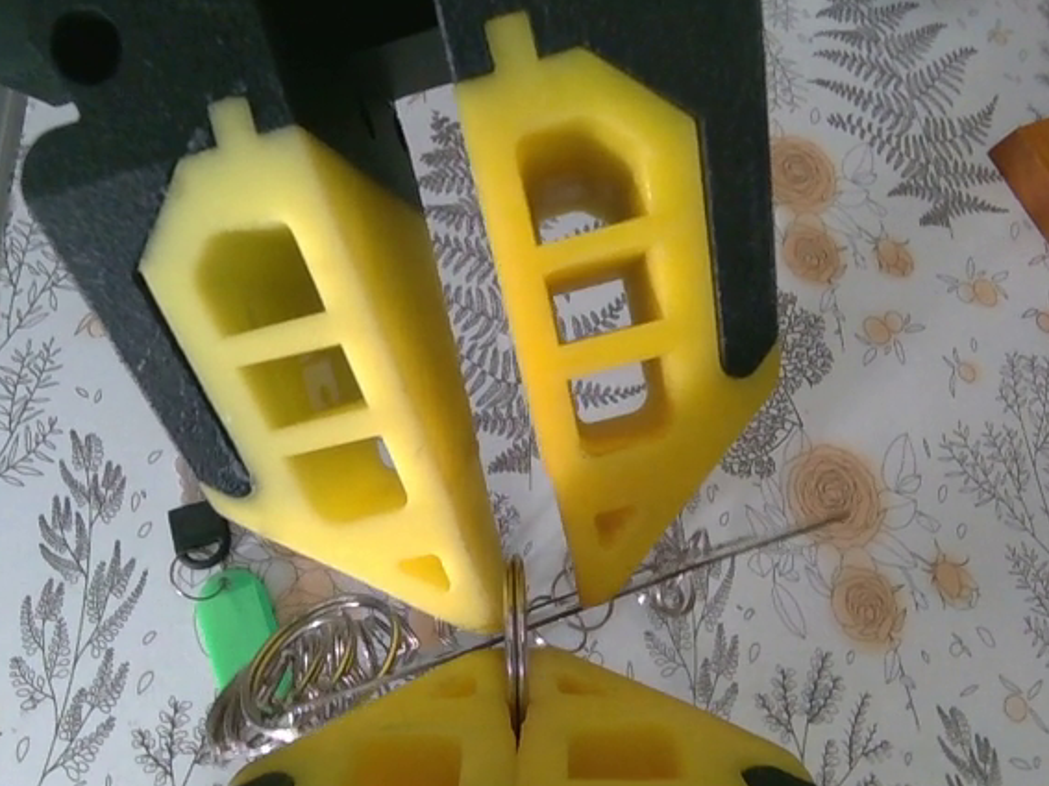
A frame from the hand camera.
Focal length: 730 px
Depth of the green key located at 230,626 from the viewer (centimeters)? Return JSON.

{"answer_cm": 22.6}

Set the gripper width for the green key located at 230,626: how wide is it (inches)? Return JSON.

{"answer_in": 1.0}

